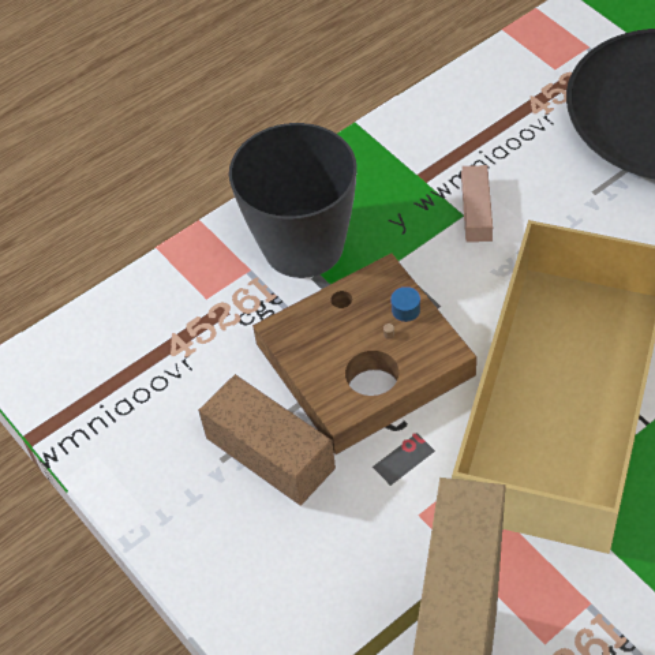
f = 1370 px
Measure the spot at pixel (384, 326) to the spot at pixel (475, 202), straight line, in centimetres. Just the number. 12
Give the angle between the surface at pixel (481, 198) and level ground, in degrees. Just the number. 0
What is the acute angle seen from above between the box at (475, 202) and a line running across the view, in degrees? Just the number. 90
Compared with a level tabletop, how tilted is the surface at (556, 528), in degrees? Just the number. 90
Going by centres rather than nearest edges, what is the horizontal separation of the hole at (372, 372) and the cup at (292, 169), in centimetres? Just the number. 12
